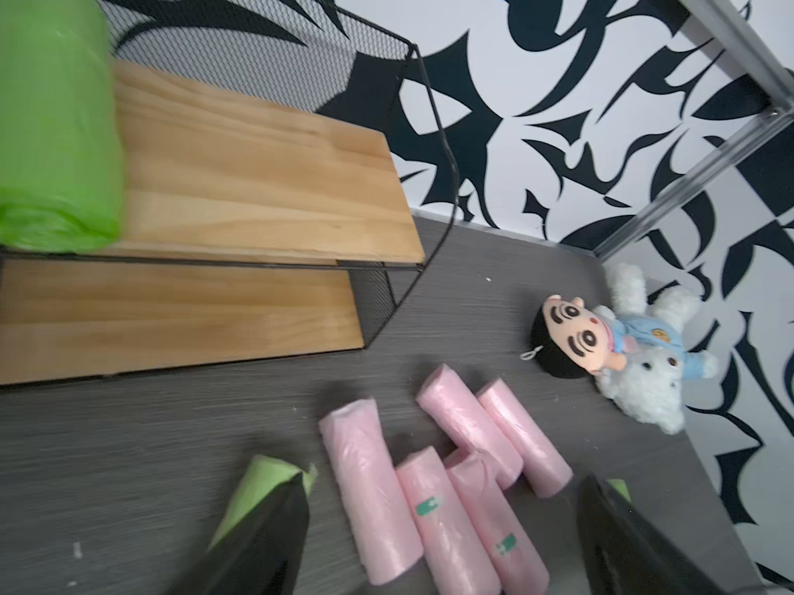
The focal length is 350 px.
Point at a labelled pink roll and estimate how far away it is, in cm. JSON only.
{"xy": [389, 545], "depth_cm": 29.6}
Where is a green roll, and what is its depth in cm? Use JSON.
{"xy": [35, 174], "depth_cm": 14.7}
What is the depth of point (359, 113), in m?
0.470
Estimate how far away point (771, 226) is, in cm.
64.9
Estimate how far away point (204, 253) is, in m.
0.212
